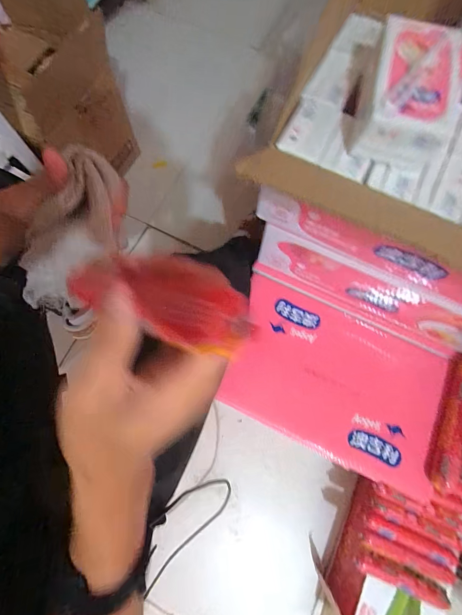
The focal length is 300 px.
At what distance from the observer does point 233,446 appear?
737mm

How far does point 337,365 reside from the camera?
45.3 centimetres

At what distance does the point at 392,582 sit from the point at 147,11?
178.9 cm

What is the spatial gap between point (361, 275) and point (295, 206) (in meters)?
0.131

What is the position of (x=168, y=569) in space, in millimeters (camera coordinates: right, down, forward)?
(-139, 581, 663)

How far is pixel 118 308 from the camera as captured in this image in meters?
0.134

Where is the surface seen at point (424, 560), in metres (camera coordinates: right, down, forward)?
(0.357, 0.468, 0.562)

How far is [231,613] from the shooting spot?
654 mm

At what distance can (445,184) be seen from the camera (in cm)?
26.0

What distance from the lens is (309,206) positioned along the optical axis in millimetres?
314

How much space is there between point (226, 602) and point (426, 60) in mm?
958

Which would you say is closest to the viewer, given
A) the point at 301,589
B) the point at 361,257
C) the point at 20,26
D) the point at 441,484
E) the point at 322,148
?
the point at 322,148

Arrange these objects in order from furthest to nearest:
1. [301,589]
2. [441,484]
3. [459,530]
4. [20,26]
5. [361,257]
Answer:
[20,26], [301,589], [459,530], [441,484], [361,257]

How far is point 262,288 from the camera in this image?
0.479 meters

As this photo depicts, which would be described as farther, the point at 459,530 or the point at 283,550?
the point at 283,550

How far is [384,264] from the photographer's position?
0.339 meters

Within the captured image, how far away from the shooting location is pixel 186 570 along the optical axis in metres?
0.669

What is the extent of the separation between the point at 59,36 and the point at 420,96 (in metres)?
0.930

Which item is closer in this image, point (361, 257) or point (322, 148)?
point (322, 148)

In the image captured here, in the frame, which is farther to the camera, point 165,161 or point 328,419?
point 165,161

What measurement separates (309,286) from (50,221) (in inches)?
13.98

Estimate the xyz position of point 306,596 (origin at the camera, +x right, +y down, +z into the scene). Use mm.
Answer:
(164, 632, 661)

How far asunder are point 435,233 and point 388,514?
56.7 cm
